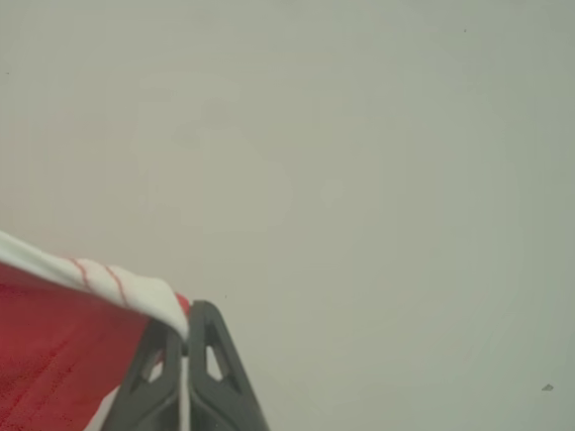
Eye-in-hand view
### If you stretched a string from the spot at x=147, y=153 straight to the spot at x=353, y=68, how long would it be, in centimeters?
13.9 cm

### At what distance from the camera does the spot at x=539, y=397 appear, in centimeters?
35.5 cm

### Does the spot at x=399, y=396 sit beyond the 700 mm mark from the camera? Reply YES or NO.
NO

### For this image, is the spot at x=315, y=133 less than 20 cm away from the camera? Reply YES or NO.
NO

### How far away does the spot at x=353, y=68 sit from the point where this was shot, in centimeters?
33.1 cm

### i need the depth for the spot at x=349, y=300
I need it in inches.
13.6 in

